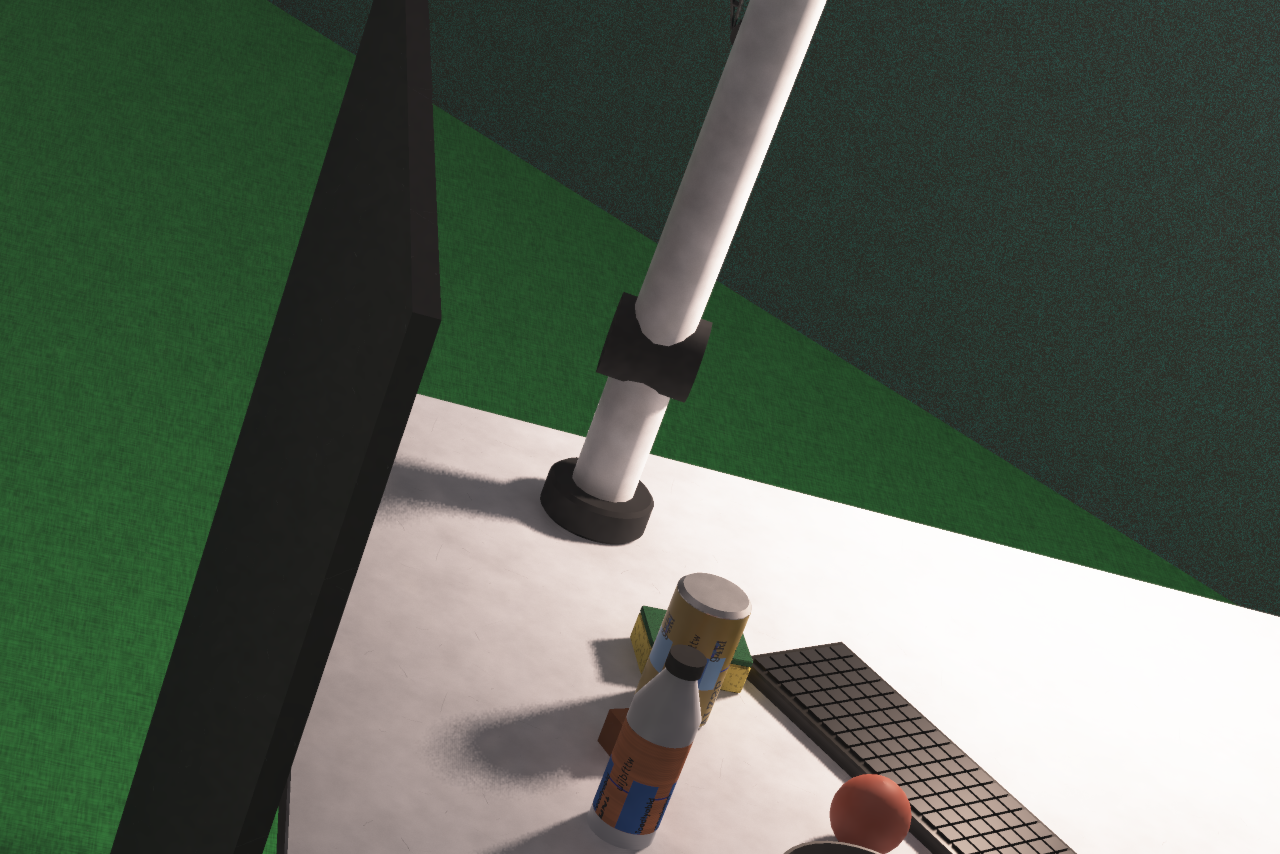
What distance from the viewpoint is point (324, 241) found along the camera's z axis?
105.02 inches

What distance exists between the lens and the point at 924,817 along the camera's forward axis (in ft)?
8.382

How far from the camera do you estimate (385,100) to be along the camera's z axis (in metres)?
2.483

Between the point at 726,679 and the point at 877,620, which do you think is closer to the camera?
the point at 726,679

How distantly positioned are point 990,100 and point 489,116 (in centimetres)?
104.1

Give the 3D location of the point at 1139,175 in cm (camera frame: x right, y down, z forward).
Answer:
(79.5, -40.0, 487.0)

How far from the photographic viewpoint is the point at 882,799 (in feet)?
8.095

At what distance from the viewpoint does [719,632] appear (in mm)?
2531

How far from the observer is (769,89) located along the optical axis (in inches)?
101.67

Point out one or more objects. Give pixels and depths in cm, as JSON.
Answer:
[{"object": "can", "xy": [704, 627], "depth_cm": 252.8}, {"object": "bottle", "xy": [649, 753], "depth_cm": 235.8}]

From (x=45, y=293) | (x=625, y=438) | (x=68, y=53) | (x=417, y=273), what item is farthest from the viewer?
(x=68, y=53)

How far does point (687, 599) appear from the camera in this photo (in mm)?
2530

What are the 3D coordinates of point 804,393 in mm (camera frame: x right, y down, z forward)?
(273, -56, 5082)

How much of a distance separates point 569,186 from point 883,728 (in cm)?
296.7

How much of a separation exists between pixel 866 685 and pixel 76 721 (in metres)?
1.233

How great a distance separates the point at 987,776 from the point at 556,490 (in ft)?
1.580

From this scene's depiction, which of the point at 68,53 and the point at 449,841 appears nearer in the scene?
the point at 449,841

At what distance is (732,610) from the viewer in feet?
8.308
